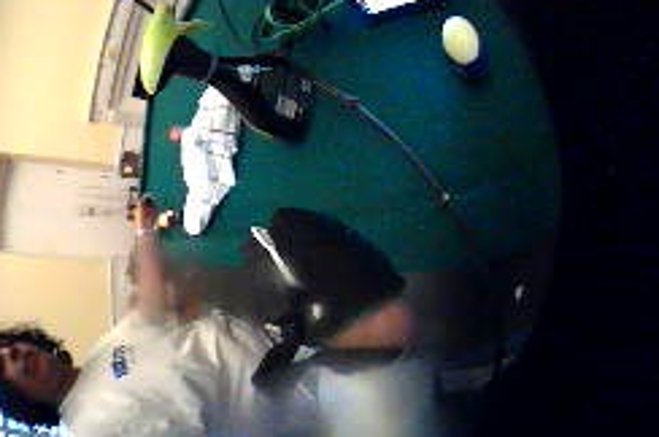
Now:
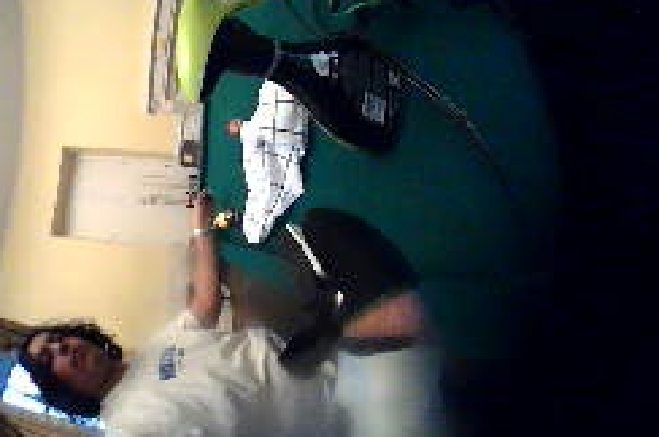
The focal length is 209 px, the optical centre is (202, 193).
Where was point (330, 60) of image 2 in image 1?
[253, 72]
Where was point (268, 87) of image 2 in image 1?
[208, 93]
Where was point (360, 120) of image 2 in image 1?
[274, 116]
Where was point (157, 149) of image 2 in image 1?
[97, 159]
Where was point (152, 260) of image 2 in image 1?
[92, 274]
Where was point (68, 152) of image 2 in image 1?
[4, 158]
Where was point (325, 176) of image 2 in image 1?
[252, 168]
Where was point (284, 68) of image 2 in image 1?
[219, 74]
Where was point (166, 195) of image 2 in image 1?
[104, 206]
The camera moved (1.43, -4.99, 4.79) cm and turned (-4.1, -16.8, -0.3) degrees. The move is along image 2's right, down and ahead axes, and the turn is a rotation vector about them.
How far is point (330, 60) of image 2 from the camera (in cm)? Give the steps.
In image 1: (253, 72)
Lens distortion: too large to triangulate
Depth by eye ≈ 14.7 cm
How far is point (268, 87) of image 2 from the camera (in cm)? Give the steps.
In image 1: (208, 93)
Lens distortion: too large to triangulate
Depth by eye ≈ 35.9 cm
